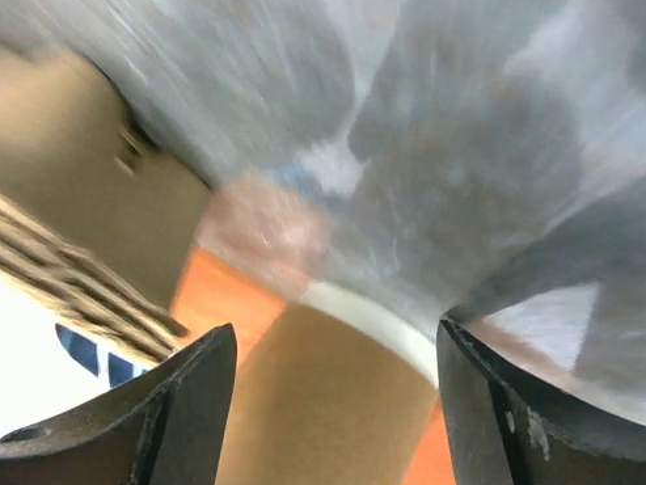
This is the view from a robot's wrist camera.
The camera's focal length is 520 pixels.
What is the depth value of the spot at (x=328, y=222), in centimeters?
13.7
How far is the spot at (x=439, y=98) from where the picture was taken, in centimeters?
7.3
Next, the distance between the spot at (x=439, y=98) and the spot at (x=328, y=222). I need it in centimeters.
6.8
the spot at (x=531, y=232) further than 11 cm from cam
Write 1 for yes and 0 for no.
0
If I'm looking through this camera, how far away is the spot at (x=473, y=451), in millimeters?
106
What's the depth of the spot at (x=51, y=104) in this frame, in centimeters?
12.3
